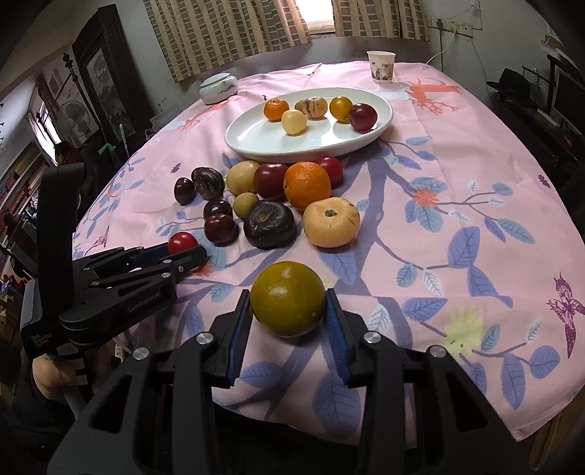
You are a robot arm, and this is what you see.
- Toward the paper cup seen at (380, 60), how far does the pale yellow fruit seen at (332, 220) need to go in each camera direction: left/right, up/down, forward/back? In cm, please.
- 18.2 cm to the right / 40.6 cm up / 20.4 cm forward
- Taking the white oval plate seen at (259, 139) as reference, does the paper cup seen at (380, 60) lie to the right or left of it in the picture?
- right
- Which way in the image, up or down, should the robot move the white oval plate seen at (259, 139) to put it at the pale yellow fruit seen at (332, 220)?
- down
- Using the yellow-orange round fruit seen at (305, 183) as the baseline, is the paper cup seen at (380, 60) closer to the camera or farther from it?
- farther
- Is the pale yellow fruit seen at (332, 220) more than 2.2 cm wide from edge to edge?
- yes
- What is the depth of the white oval plate seen at (259, 139) relative to the pale yellow fruit seen at (332, 220), as seen from the camera: farther or closer?
- farther
- Answer down or up: on screen, which way is the yellow-orange round fruit seen at (305, 183) from the paper cup seen at (380, 60)?
- down
